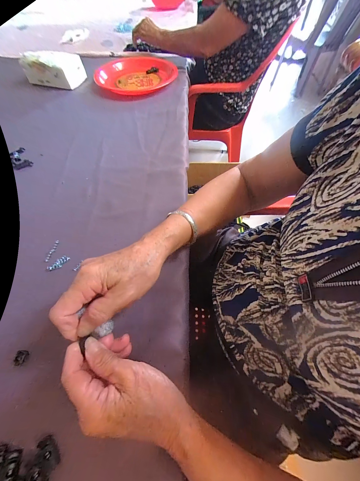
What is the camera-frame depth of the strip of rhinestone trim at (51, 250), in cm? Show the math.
Edges: (58, 240), (45, 262)
True span across the view ≈ 4.2 cm
Span in the image = √((58 - 45)² + (262 - 240)²) = 26 px
Focal length ≈ 190 px
Depth = focal length × true span / span in the image = 190 × 4.2 / 26 = 30.7 cm
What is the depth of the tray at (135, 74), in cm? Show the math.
Edges: (93, 76), (177, 76)
True span across the view ≈ 26.1 cm
Span in the image = 177 - 93 = 84 px
Depth = focal length × true span / span in the image = 190 × 26.1 / 84 = 59.0 cm
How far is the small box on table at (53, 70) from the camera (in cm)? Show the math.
Edges: (20, 64), (86, 73)
True span across the view ≈ 19.8 cm
Span in the image = √((86 - 20)² + (73 - 64)²) = 67 px
Depth = focal length × true span / span in the image = 190 × 19.8 / 67 = 56.1 cm
